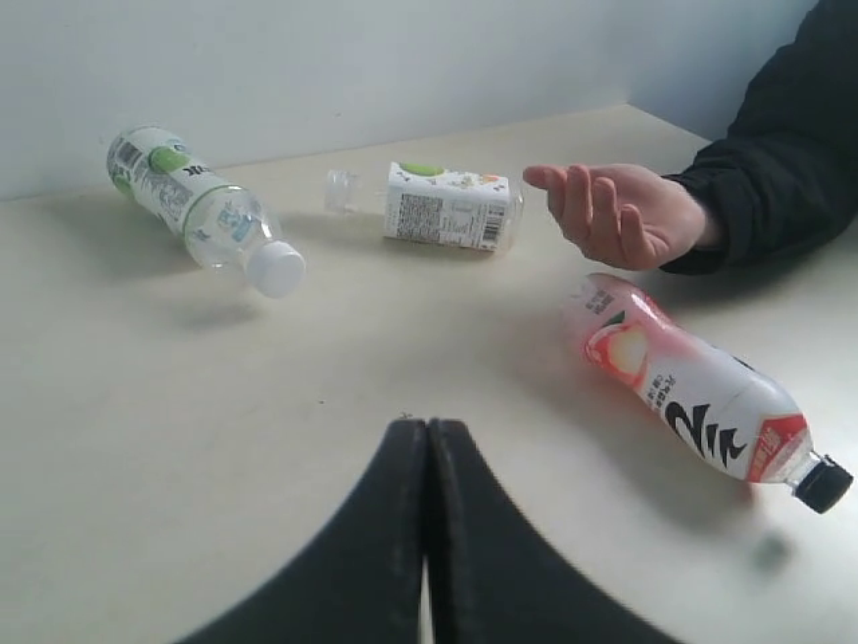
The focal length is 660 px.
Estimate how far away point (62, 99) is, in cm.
56.7
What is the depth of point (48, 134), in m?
0.58
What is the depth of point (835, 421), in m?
0.49
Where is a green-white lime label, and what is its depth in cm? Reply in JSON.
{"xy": [153, 168], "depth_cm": 54.4}
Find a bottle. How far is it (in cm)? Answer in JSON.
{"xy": [224, 227], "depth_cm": 50.4}
